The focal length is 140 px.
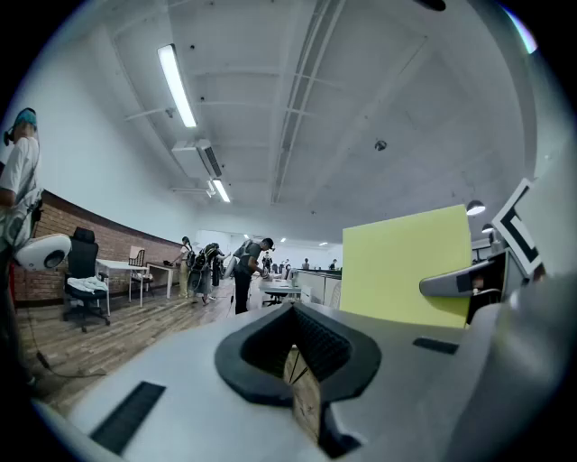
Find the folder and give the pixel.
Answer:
(406, 267)

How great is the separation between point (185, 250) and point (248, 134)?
3.107 m

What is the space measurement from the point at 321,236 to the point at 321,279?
3.548 meters

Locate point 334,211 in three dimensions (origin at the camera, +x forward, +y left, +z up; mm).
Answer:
(5258, -1763, 890)

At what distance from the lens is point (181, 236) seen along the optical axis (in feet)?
12.492

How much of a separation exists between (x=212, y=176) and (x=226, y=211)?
7.636 feet

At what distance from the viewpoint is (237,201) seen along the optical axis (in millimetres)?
4916

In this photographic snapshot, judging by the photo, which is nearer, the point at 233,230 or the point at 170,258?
the point at 170,258

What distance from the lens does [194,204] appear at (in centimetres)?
431.8

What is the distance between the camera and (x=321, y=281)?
1693mm

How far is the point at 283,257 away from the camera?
18.414 ft

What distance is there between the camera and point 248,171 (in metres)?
3.340

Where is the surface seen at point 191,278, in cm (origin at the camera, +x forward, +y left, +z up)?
(270.7, 233.8, -105.2)

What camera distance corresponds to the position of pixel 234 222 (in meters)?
4.809

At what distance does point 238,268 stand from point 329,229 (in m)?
3.990

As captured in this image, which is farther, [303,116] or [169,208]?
[169,208]

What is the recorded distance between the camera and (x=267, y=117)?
1.891 m
